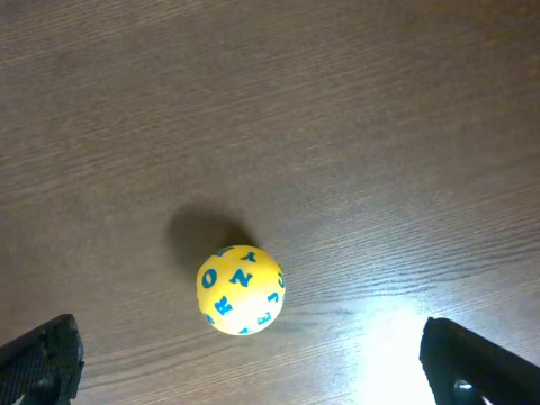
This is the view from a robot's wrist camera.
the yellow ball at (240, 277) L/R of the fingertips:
Left.
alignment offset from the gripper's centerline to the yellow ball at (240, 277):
Left: 0.01 m, down: 0.08 m.
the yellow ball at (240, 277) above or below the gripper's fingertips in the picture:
Above.
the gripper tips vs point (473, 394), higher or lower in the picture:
Higher.
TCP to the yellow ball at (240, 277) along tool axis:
0.13 m.
